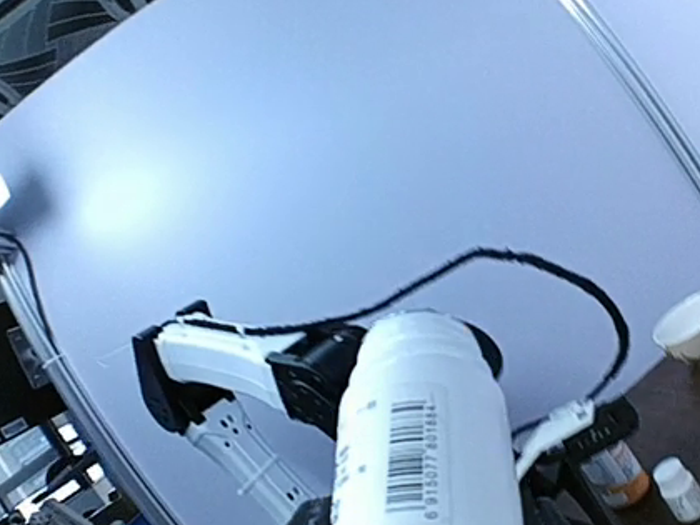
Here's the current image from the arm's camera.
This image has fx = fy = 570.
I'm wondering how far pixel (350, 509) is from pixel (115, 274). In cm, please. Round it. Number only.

82

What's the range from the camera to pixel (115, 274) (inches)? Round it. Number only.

32

